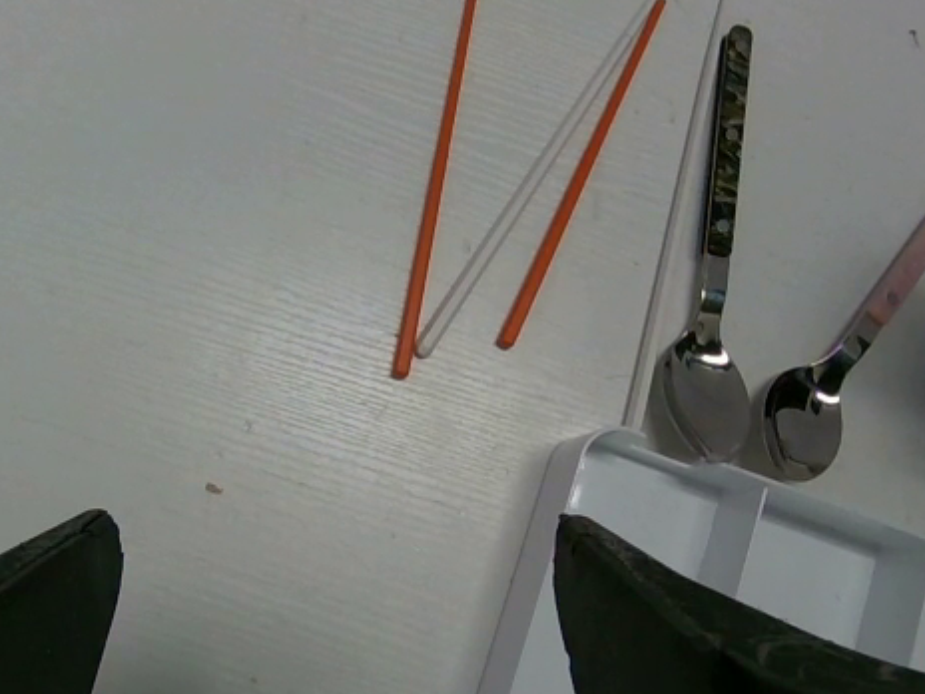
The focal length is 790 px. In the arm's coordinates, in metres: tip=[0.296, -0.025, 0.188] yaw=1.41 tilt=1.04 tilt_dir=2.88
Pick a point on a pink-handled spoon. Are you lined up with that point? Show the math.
Pink-handled spoon: at (886, 294)
Spot straight below the gripper: (282, 544)
Offset right in the image ≈ 0.277 m
Offset up in the image ≈ 0.117 m
Image right, in the arm's axes = (cos(yaw), sin(yaw)) = (cos(1.41), sin(1.41)) = (0.160, 0.987)
Image up, in the arm's axes = (-sin(yaw), cos(yaw)) = (-0.987, 0.160)
Move = offset right × image right + offset up × image up = 0.277 × (0.160, 0.987) + 0.117 × (-0.987, 0.160) = (-0.071, 0.292) m
Goal = tip + move = (0.296, -0.025) + (-0.071, 0.292) = (0.225, 0.267) m
Length of the move = √((-0.071)² + 0.292²) = 0.301 m
Lined up (within 0.02 m)? 0.301 ≥ 0.02, so no
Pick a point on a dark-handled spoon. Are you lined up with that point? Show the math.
Dark-handled spoon: at (712, 256)
Spot straight below the gripper: (282, 544)
Offset right in the image ≈ 0.189 m
Offset up in the image ≈ 0.129 m
Image right, in the arm's axes = (cos(yaw), sin(yaw)) = (cos(1.41), sin(1.41)) = (0.160, 0.987)
Image up, in the arm's axes = (-sin(yaw), cos(yaw)) = (-0.987, 0.160)
Move = offset right × image right + offset up × image up = 0.189 × (0.160, 0.987) + 0.129 × (-0.987, 0.160) = (-0.097, 0.207) m
Goal = tip + move = (0.296, -0.025) + (-0.097, 0.207) = (0.199, 0.182) m
Length of the move = √((-0.097)² + 0.207²) = 0.229 m
Lined up (within 0.02 m)? 0.229 ≥ 0.02, so no
